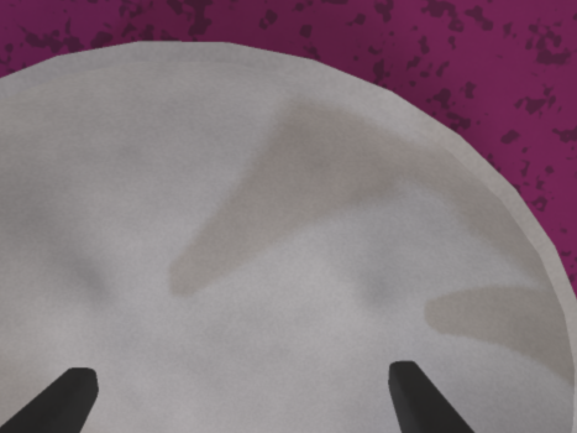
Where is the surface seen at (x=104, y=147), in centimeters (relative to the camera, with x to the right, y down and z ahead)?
(-4.0, -1.5, 10.1)

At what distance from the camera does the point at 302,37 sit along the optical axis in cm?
11.0

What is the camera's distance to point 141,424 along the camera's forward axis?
0.138 meters

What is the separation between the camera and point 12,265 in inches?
4.47

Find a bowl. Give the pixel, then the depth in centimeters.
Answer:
(225, 287), 12.5 centimeters

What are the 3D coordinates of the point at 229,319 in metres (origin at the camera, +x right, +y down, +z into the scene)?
(-0.016, 0.029, 0.127)

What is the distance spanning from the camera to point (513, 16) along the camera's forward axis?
107 mm

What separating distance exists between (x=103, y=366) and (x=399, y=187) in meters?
0.098

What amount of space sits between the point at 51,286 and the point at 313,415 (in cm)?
8.2

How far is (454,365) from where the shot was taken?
0.388 feet

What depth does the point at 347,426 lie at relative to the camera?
13.7 cm

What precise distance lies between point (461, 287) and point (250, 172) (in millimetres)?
57

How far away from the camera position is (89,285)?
12.5 centimetres

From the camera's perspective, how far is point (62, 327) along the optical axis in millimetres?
127
